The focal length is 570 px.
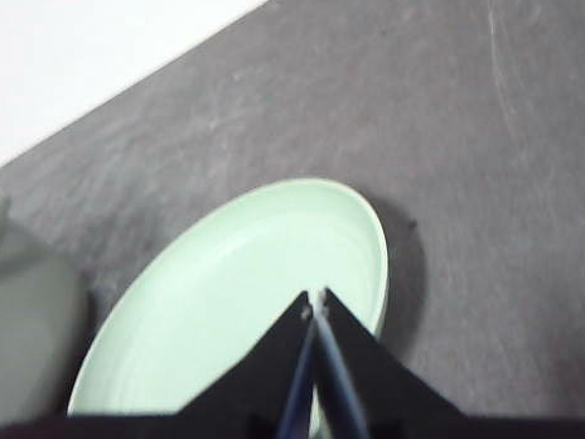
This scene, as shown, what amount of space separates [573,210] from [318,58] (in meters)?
0.320

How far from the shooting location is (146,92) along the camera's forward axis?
2.478 ft

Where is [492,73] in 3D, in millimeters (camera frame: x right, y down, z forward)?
(125, -91, 348)

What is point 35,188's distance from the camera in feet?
2.406

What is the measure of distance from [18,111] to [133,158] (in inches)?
14.58

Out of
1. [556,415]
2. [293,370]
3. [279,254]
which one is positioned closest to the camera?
[293,370]

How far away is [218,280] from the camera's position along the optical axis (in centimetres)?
35.8

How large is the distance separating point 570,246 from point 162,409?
0.219 meters

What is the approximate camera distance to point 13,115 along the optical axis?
0.880m

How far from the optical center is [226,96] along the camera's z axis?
0.584 metres

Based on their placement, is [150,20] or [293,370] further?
[150,20]

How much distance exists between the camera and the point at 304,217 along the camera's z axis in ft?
1.120

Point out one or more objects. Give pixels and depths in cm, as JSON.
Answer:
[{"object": "table", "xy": [535, 148], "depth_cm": 28.5}, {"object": "bare plate", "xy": [218, 285], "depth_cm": 35.5}]

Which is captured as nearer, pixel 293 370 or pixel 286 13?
pixel 293 370

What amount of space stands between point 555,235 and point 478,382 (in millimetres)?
74

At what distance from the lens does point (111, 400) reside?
0.327m

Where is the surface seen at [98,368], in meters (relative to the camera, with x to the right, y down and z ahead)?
(-0.112, 0.086, 0.339)

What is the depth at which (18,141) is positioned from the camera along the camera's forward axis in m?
0.912
